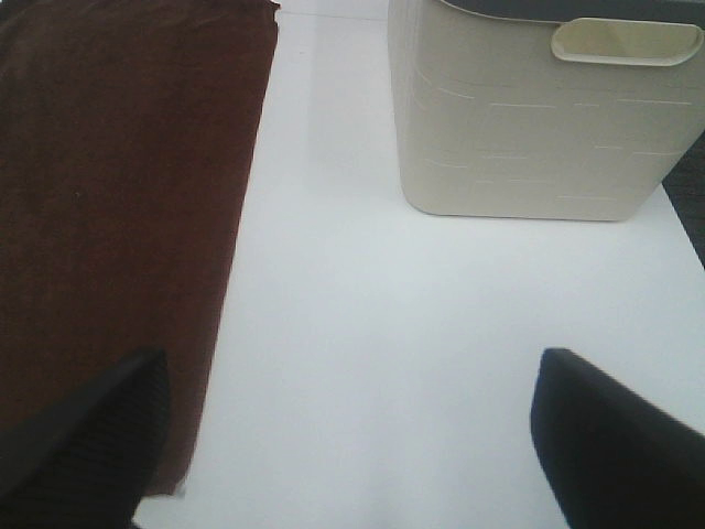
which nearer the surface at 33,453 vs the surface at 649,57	The surface at 33,453.
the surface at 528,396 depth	37.9 cm.
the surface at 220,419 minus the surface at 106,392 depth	26.1 cm.
